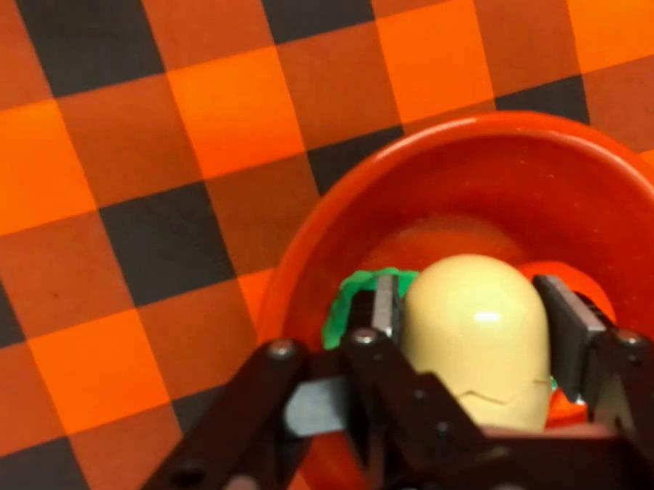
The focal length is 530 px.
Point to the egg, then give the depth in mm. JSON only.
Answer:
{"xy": [479, 340], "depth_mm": 134}

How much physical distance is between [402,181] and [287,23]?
0.078 metres

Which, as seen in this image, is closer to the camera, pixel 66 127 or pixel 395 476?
pixel 395 476

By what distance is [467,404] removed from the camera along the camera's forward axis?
13.4 centimetres

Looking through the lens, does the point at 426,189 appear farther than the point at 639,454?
Yes

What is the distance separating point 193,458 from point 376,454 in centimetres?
3.7

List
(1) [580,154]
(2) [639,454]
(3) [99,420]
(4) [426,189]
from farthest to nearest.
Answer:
1. (3) [99,420]
2. (4) [426,189]
3. (1) [580,154]
4. (2) [639,454]

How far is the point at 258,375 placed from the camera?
0.111 meters

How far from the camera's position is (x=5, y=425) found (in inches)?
8.61

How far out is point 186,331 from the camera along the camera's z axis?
0.720 feet

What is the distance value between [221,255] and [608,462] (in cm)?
16.1

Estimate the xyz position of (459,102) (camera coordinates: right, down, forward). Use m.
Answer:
(0.055, -0.059, 0.216)

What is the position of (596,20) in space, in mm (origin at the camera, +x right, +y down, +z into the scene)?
(113, -94, 217)

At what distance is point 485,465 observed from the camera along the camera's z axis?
0.251ft

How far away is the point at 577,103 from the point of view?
221 mm

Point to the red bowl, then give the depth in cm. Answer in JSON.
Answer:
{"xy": [554, 176], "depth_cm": 18.7}

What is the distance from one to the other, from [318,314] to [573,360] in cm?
8.9

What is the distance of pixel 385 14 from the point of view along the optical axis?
20.8 cm

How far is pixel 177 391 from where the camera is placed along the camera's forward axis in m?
0.223
